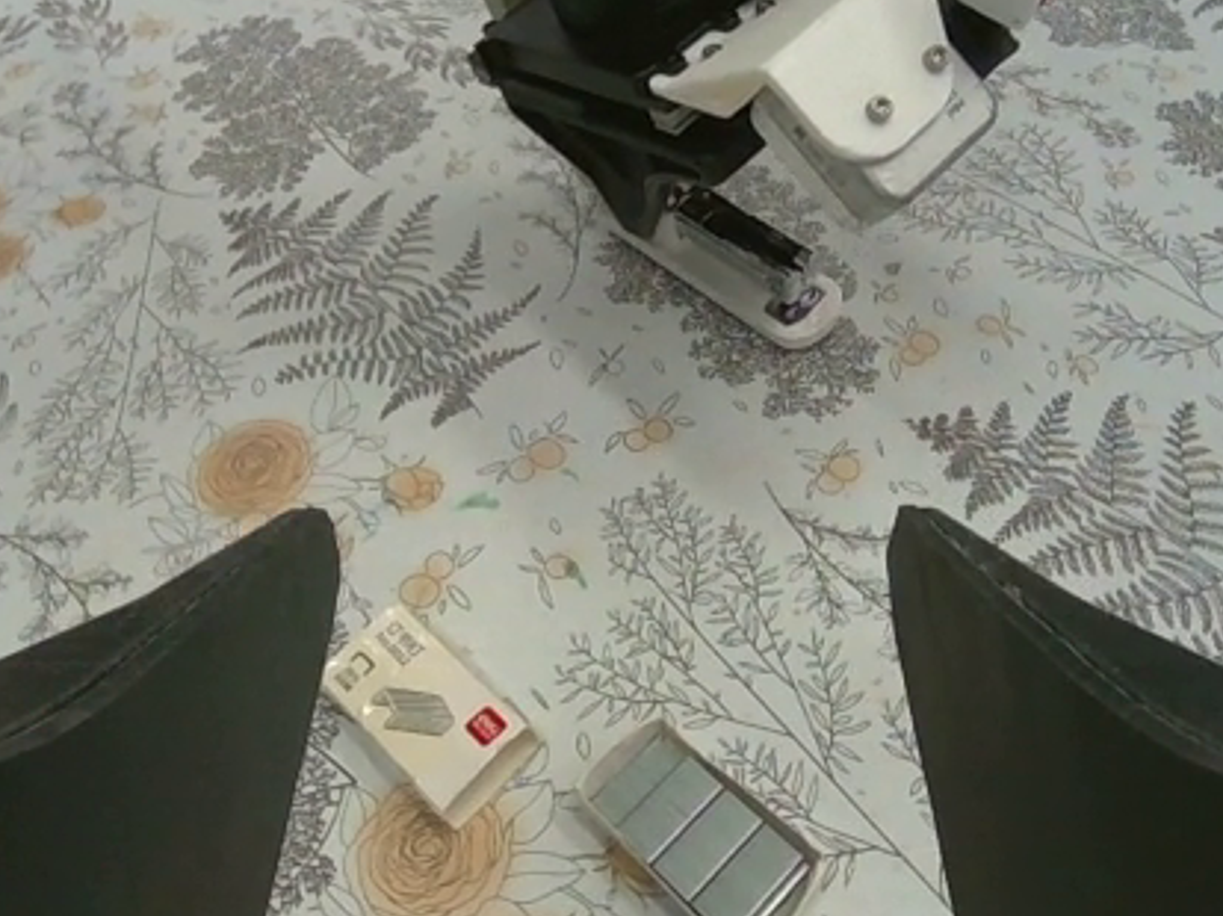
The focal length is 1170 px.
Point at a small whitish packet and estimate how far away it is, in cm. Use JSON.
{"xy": [420, 704], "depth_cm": 30.3}
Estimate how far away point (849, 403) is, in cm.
37.8
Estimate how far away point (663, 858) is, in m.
0.28
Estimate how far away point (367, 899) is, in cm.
28.9
